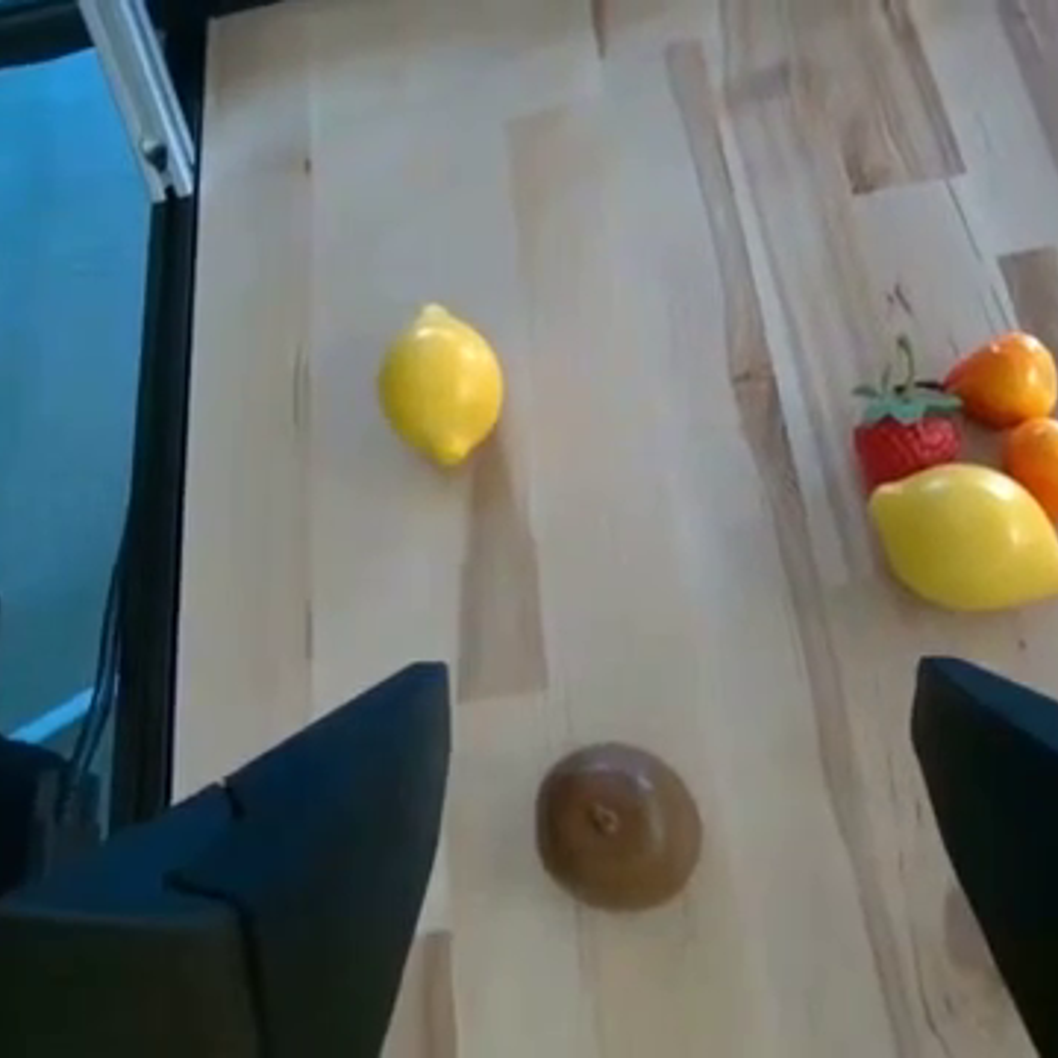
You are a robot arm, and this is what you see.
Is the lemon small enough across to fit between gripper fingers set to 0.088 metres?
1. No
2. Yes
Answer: 2
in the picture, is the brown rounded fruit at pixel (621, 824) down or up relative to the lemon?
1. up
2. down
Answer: 2
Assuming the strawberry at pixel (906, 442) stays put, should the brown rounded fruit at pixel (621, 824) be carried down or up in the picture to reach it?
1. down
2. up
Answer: 2
